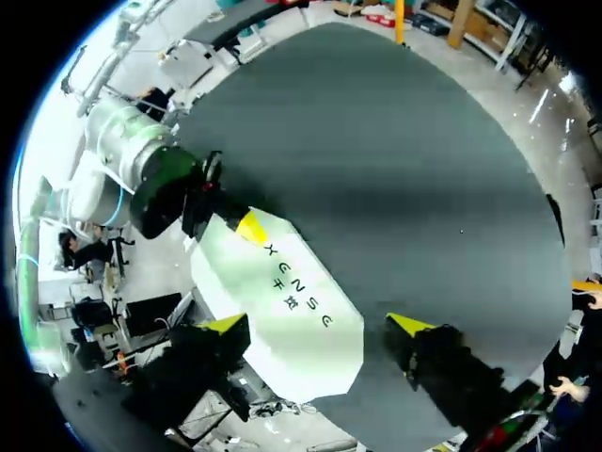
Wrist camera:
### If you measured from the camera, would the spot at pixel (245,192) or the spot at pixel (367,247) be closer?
spot at pixel (367,247)

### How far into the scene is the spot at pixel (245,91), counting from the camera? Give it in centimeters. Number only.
38.0

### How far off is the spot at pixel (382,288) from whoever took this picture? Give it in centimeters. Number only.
29.1

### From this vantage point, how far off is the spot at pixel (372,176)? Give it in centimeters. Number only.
30.1

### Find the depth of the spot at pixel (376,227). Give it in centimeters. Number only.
29.7

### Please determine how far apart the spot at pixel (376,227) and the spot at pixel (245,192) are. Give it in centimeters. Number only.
25.0

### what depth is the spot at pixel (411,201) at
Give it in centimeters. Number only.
28.4

